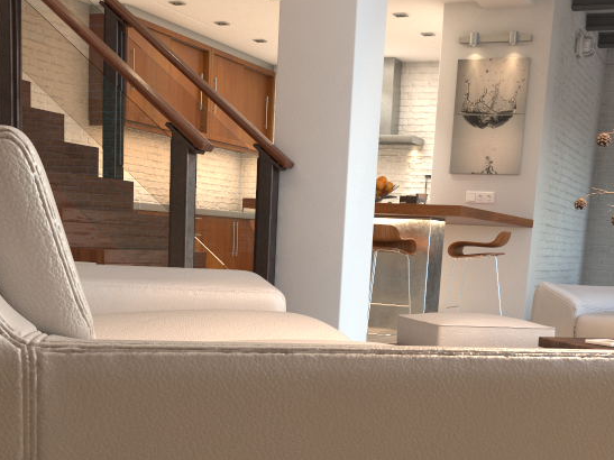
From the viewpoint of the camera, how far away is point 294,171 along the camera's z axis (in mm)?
5542

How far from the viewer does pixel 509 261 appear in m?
9.25

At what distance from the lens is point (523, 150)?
924cm

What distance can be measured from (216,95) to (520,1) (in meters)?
4.35

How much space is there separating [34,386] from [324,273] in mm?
4517

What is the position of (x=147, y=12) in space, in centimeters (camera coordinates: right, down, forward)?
(-162, -214, 1064)

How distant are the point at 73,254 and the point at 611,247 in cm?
866

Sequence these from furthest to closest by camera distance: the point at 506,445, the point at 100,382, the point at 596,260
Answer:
the point at 596,260 > the point at 506,445 > the point at 100,382

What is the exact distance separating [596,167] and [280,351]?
11750mm

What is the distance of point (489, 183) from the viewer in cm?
935

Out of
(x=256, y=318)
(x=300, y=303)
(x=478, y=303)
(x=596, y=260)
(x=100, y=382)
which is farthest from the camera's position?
(x=596, y=260)

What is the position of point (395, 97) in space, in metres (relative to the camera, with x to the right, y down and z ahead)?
(1.07, -1.55, 12.44)

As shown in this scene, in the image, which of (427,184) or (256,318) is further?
(427,184)

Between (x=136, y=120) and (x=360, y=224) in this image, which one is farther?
(x=360, y=224)

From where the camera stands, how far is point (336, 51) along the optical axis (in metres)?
5.47

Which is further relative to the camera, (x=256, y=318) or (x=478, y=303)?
(x=478, y=303)

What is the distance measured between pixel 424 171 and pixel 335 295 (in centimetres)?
723

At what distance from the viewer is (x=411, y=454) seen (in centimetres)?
106

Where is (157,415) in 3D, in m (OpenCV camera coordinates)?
(-0.15, 0.19, 0.98)

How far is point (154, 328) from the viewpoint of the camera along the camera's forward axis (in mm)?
2297

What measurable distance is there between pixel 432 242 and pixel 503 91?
7.91ft

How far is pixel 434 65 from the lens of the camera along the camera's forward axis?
40.9 feet

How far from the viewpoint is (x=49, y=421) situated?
95 cm
